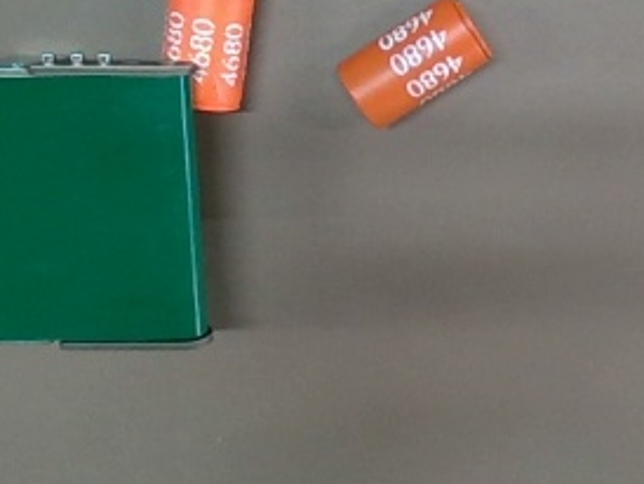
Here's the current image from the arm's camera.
> Can you tell me which is farther away, the spot at pixel (565, 130) or the spot at pixel (191, 402)?
The spot at pixel (191, 402)
> What's the depth of the spot at pixel (605, 266) in this frame, in cm?
~56.6 cm
> I'd like the distance from the camera to the spot at pixel (304, 294). Answer in cm.
~59.5 cm
> What distance is there between the spot at pixel (99, 400) and the spot at pixel (278, 424), in cm?
~11.7 cm
> How far is the spot at pixel (90, 365) from me, looking through this camera, in cm?
~62.8 cm
